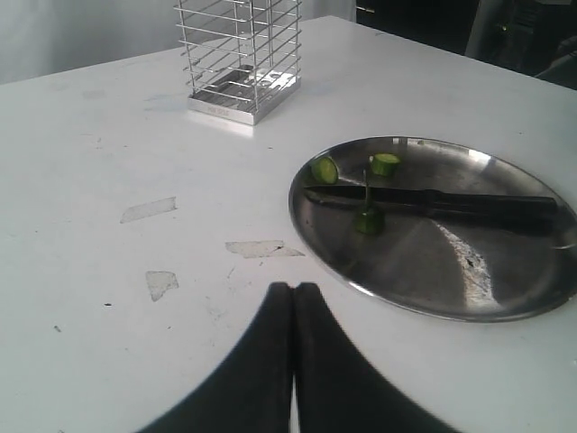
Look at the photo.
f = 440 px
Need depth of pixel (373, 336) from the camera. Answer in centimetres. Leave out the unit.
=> 29.7
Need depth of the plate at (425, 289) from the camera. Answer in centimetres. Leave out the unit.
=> 33.1
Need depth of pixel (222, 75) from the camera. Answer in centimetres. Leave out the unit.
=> 68.6
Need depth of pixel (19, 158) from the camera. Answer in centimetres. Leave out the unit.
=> 47.2
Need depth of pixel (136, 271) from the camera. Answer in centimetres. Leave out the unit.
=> 33.9
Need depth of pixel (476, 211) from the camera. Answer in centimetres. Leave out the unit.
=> 41.0
